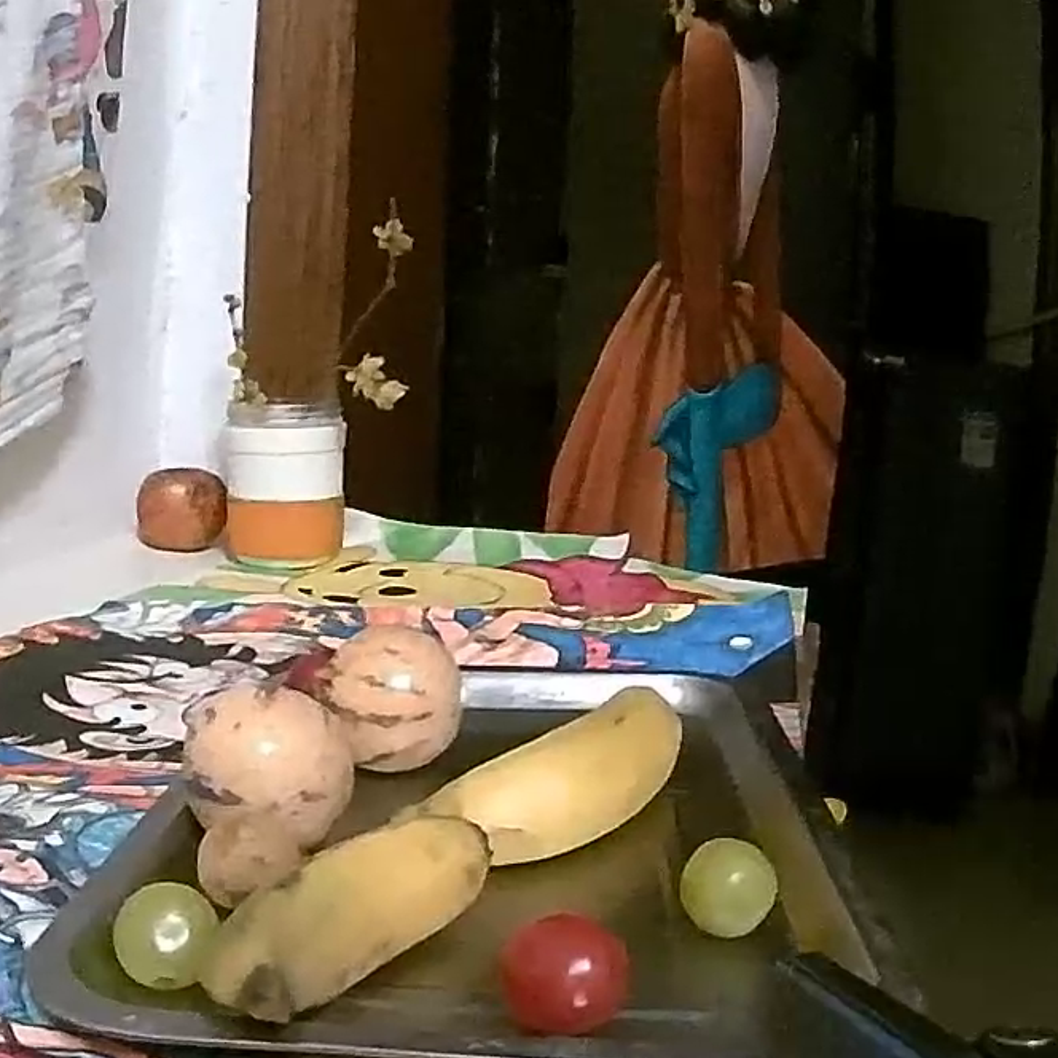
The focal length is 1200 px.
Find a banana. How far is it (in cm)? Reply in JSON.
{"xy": [395, 885], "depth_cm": 29.0}
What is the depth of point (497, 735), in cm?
46.8
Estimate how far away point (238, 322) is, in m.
0.875
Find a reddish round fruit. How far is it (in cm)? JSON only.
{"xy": [564, 971], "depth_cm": 25.2}
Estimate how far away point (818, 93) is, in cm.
132.6
